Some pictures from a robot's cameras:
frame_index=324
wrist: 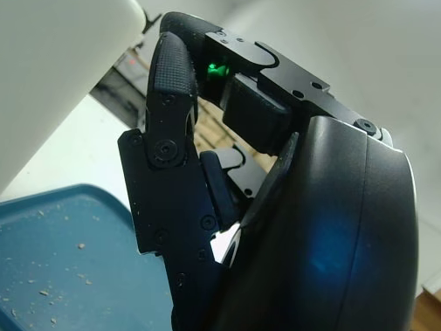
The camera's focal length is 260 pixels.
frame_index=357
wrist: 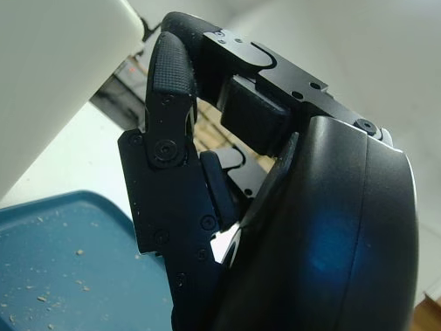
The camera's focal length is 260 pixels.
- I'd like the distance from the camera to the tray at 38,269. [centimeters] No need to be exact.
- about 18 centimeters
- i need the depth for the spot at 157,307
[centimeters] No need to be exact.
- about 24 centimeters
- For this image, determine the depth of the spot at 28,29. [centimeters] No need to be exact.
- about 13 centimeters
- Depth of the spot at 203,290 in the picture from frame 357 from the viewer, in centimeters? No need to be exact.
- about 7 centimeters
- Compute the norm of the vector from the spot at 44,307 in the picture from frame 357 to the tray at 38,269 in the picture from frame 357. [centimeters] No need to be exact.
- about 3 centimeters
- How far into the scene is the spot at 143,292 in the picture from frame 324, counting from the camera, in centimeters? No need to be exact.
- about 23 centimeters
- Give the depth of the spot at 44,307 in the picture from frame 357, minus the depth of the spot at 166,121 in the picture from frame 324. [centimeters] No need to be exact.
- 8 centimeters
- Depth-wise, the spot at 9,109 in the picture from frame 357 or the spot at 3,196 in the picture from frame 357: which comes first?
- the spot at 9,109 in the picture from frame 357
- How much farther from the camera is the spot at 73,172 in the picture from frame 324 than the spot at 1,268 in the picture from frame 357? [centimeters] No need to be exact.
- 13 centimeters
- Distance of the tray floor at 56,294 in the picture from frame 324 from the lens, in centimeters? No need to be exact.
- about 17 centimeters
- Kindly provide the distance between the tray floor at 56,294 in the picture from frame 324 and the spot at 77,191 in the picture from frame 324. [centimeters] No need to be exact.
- about 11 centimeters
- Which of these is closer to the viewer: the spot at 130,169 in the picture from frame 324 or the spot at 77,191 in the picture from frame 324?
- the spot at 130,169 in the picture from frame 324
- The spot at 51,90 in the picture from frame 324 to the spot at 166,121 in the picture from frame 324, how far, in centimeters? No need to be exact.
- about 11 centimeters
